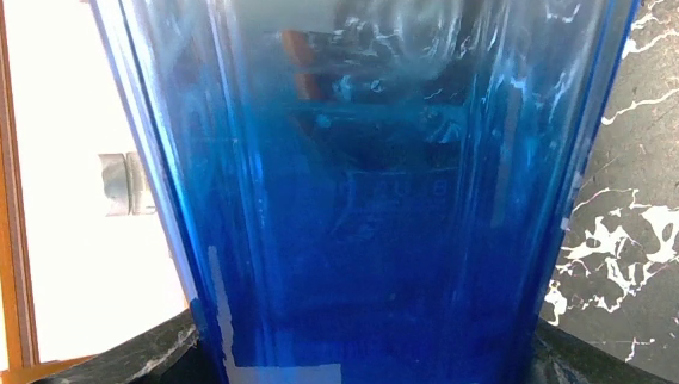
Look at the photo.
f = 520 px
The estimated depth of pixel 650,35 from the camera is 0.242 meters.
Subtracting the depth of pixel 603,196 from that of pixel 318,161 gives -0.187 meters.
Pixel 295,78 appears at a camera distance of 0.074 meters.
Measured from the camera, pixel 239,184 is 0.080 meters away.
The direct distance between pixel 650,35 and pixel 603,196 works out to 0.082 meters.
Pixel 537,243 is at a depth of 0.087 meters.
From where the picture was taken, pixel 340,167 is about 0.080 meters away.
